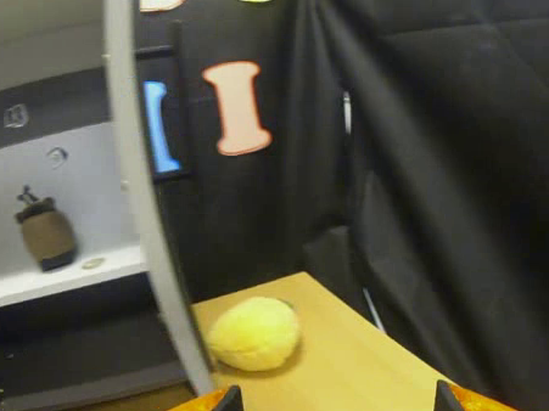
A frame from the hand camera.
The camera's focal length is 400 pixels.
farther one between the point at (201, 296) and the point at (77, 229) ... point at (201, 296)
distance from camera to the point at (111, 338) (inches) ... 26
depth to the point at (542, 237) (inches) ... 27
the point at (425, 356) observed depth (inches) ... 39
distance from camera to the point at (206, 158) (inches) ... 43
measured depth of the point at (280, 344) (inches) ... 27
